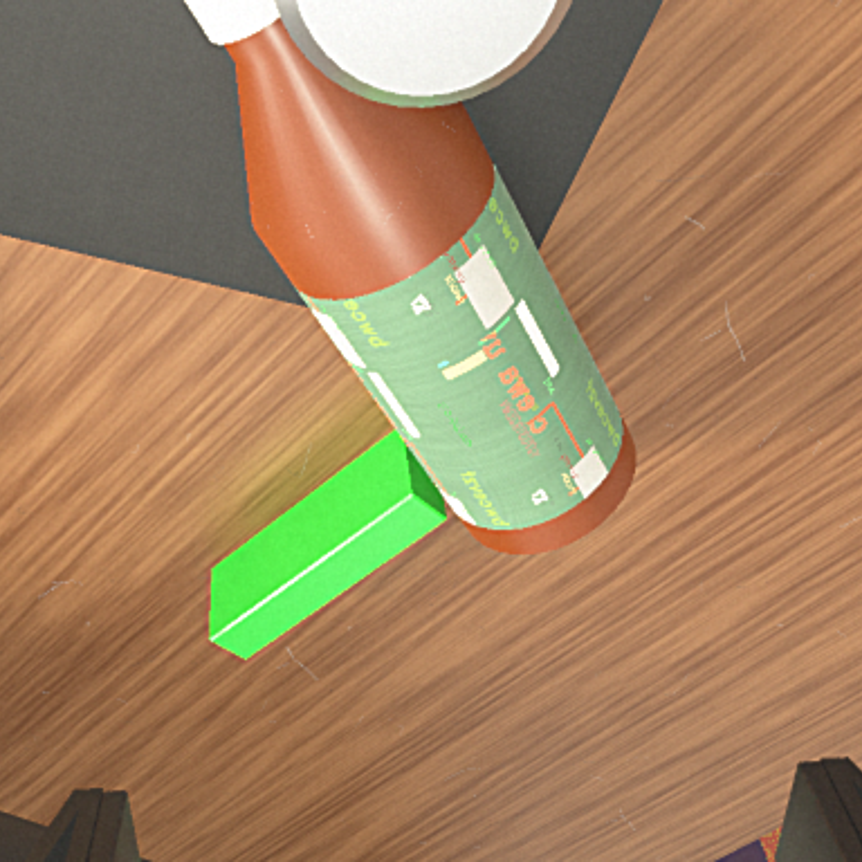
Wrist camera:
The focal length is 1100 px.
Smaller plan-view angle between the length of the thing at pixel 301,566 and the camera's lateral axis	41°
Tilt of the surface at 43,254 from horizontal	3°
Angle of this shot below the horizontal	48°
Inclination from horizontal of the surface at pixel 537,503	1°
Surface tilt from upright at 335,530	1°
